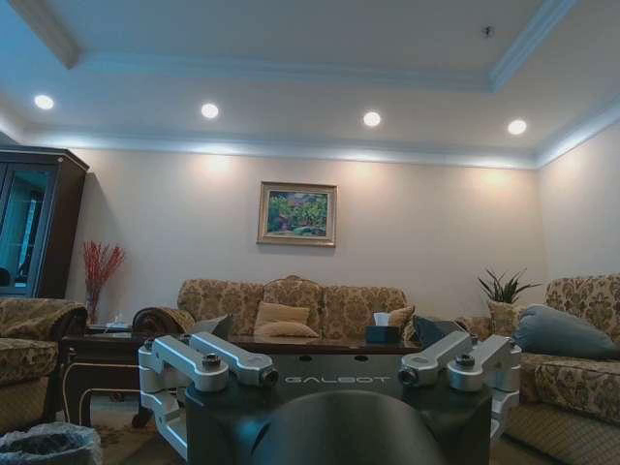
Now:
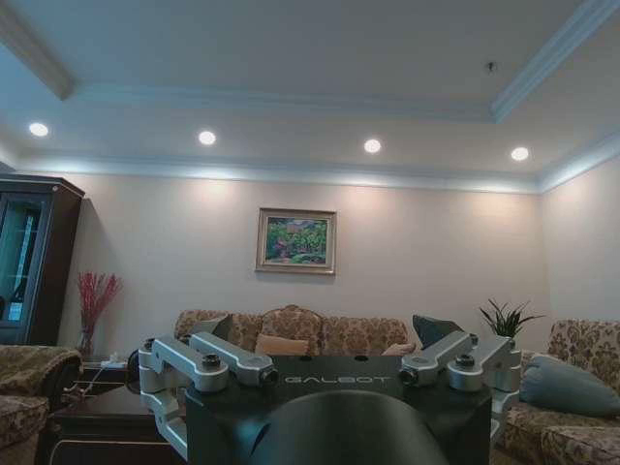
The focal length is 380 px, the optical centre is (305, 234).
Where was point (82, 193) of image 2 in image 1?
[87, 166]
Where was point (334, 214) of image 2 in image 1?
[335, 188]
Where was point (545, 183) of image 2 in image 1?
[543, 158]
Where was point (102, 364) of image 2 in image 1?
[107, 325]
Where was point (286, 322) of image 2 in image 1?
[287, 290]
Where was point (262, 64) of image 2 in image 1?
[264, 30]
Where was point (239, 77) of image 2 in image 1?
[242, 44]
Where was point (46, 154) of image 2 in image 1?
[51, 129]
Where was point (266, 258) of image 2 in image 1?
[268, 230]
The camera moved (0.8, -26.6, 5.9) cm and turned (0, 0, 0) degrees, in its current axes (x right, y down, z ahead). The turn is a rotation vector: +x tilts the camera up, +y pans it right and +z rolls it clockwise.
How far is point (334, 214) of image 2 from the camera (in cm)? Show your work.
Match in image 1: (335, 188)
Lens distortion: small
Without the rotation = (335, 188) rotated by (0, 0, 0) degrees = (335, 188)
Disparity in y = 188 − 214 = -26 px
Pixels from centre = 188 − 234 = -46 px
Depth = (focal length × move down − pixels from centre × move ahead) / disparity = (380 × (-26.6) − (-46) × 5.9) / (-26) = (-10108 − (-271.4)) / (-26) = -9836.6 / (-26) = 378.3 cm
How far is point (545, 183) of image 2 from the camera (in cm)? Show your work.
Match in image 1: (543, 158)
Lens distortion: small
Without the rotation = (543, 158) rotated by (0, 0, 0) degrees = (543, 158)
Disparity in y = 158 − 183 = -25 px
Pixels from centre = 158 − 234 = -76 px
Depth = (focal length × move down − pixels from centre × move ahead) / disparity = (380 × (-26.6) − (-76) × 5.9) / (-25) = (-10108 − (-448.4)) / (-25) = -9659.6 / (-25) = 386.4 cm
